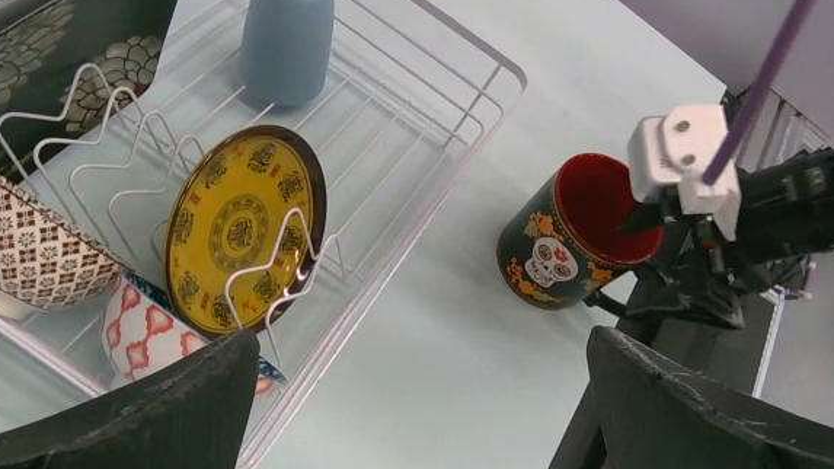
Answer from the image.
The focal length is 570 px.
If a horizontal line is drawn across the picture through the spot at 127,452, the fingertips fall above it.
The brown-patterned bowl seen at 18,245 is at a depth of 29.8 cm.
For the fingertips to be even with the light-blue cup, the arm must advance 35.2 cm.
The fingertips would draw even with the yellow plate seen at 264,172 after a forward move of 22.6 cm.
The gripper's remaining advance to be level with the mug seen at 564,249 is 22.7 cm.
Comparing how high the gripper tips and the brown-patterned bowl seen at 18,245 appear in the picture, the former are lower.
